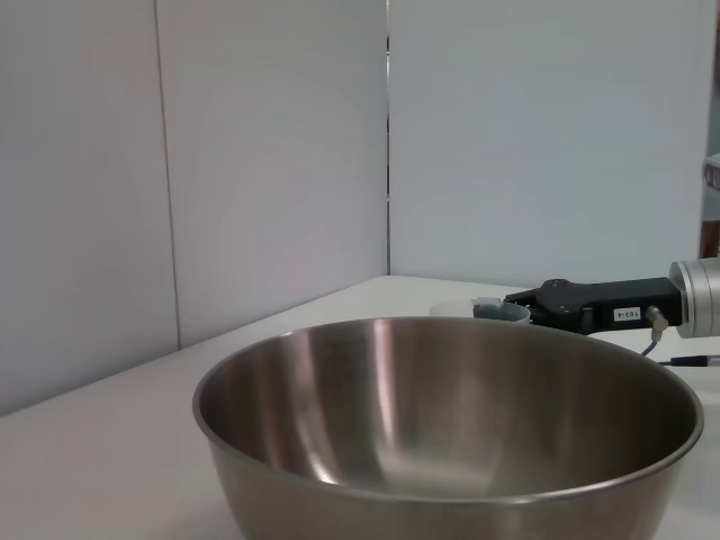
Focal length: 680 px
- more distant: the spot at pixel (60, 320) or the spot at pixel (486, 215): the spot at pixel (486, 215)
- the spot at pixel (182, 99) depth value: 63.2 cm
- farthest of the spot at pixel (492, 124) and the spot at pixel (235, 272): the spot at pixel (492, 124)
